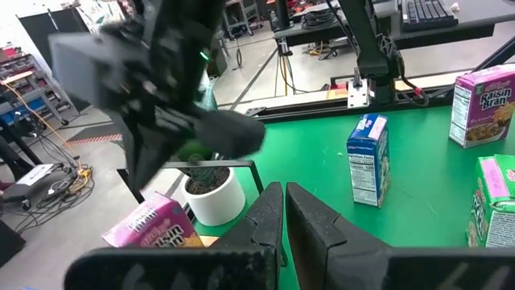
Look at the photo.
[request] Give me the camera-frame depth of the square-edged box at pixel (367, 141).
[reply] 348 mm
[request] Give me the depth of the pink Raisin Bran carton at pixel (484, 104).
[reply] 412 mm
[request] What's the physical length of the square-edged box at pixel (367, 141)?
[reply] 139 mm
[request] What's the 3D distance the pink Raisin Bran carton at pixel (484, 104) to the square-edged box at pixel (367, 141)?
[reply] 233 mm
